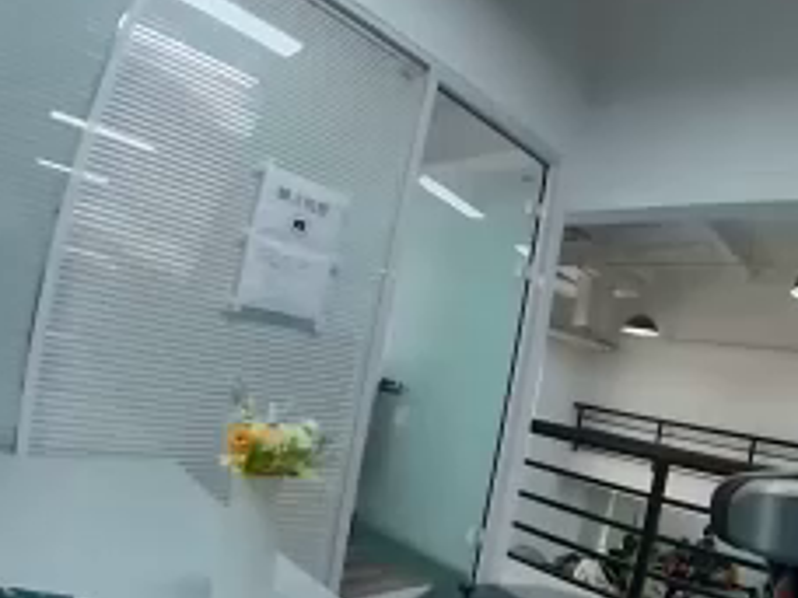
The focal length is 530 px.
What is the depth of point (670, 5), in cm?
266.0
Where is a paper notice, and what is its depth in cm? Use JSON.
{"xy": [285, 253], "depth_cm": 172.0}
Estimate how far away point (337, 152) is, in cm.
183.7
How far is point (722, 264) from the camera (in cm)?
438.4
